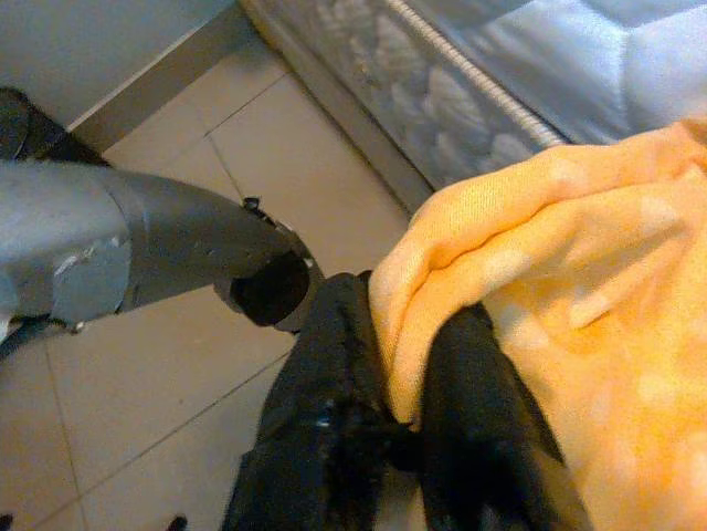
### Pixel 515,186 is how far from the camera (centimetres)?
I'd say 8.4 centimetres.

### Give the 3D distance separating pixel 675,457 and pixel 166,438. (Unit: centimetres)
Straight line: 88.3 centimetres.

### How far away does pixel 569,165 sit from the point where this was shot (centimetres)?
9.0 centimetres.

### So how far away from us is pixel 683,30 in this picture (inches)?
Somewhere near 5.7 inches.

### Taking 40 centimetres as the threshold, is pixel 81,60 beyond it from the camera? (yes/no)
Yes.

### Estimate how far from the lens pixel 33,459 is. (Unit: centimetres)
About 90.4 centimetres from the camera.

